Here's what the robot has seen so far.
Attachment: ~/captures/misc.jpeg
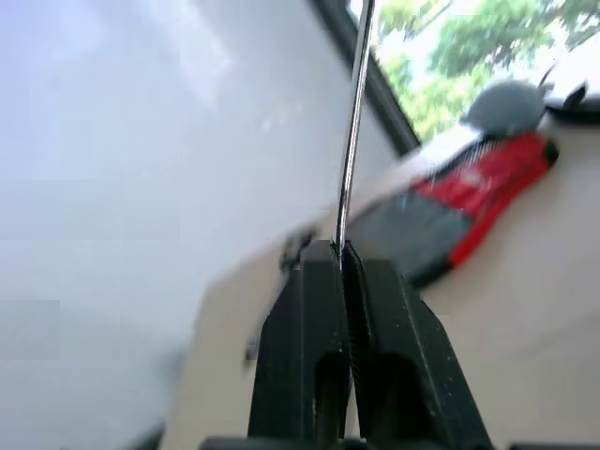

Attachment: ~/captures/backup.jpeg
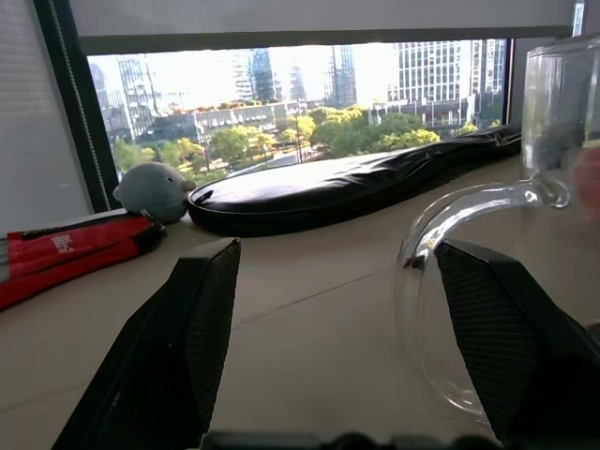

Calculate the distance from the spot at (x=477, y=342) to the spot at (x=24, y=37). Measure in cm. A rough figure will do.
73 cm
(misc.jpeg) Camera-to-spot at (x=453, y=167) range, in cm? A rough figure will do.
40 cm
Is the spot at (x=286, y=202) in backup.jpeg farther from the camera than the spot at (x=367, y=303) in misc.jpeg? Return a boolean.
True
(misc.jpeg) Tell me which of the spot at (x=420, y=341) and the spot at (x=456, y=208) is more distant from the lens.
The spot at (x=456, y=208)
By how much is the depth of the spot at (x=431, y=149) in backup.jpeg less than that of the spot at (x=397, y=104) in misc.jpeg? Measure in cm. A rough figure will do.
48 cm
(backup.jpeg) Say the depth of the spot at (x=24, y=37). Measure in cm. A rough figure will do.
55 cm
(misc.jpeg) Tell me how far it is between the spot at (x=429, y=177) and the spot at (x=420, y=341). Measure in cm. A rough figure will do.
38 cm
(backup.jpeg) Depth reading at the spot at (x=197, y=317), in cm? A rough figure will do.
7 cm
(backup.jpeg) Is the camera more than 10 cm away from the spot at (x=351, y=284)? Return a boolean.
True
